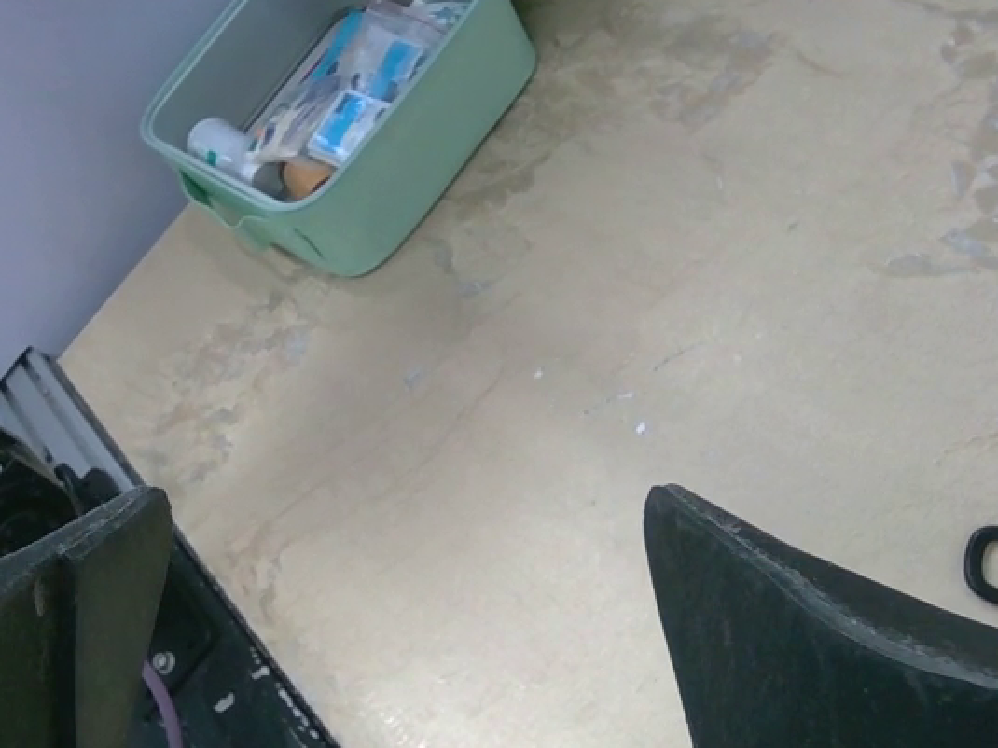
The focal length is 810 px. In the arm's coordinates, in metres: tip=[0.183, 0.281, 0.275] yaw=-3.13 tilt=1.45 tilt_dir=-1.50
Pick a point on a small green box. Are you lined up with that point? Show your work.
Small green box: pixel (347, 226)
Spot straight below the gripper: (704, 729)
Error right in the image: about -0.160 m
Error up in the image: about 0.319 m
Image right, in the arm's axes = (cos(yaw), sin(yaw)) = (cos(-3.13), sin(-3.13)) = (-1.000, -0.012)
Image up, in the arm's axes = (-sin(yaw), cos(yaw)) = (0.012, -1.000)
Move = error right * image right + error up * image up = -0.160 * (-1.000, -0.012) + 0.319 * (0.012, -1.000) = (0.164, -0.317) m
Target = tip + move = (0.183, 0.281) + (0.164, -0.317) = (0.347, -0.036) m
Distance to move = sqrt(0.164^2 + (-0.317)^2) = 0.357 m
Lined up (within 0.02 m)? 0.357 >= 0.02, so no
